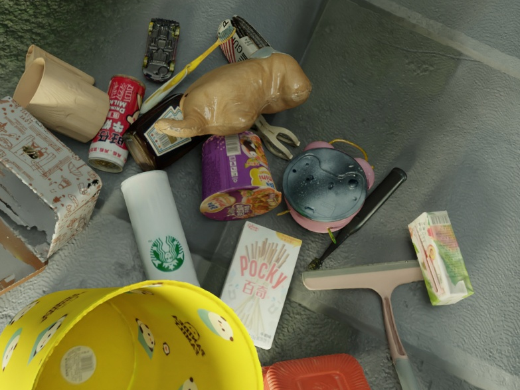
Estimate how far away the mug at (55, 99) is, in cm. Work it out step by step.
Edge pixels: (21, 75), (104, 122)
Physical size across the line of sight ≈ 13.1 cm
Apparent size = sqrt((104 - 21)^2 + (122 - 75)^2) = 95 px
Focal length ≈ 610 px
Depth = focal length * physical size / apparent size = 610 * 13.1 / 95 = 84.1 cm
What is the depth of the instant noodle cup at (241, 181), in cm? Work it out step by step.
Edge pixels: (242, 132), (241, 219)
Physical size across the line of sight ≈ 12.1 cm
Apparent size = sqrt((242 - 241)^2 + (219 - 132)^2) = 87 px
Depth = focal length * physical size / apparent size = 610 * 12.1 / 87 = 84.8 cm
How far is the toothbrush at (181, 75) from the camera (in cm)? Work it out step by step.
Edge pixels: (139, 112), (233, 26)
Physical size across the line of sight ≈ 18.8 cm
Apparent size = sqrt((233 - 139)^2 + (112 - 26)^2) = 127 px
Depth = focal length * physical size / apparent size = 610 * 18.8 / 127 = 90.3 cm
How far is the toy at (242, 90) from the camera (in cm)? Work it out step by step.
Edge pixels: (157, 131), (300, 66)
Physical size across the line of sight ≈ 20.9 cm
Apparent size = sqrt((300 - 157)^2 + (131 - 66)^2) = 157 px
Depth = focal length * physical size / apparent size = 610 * 20.9 / 157 = 81.2 cm
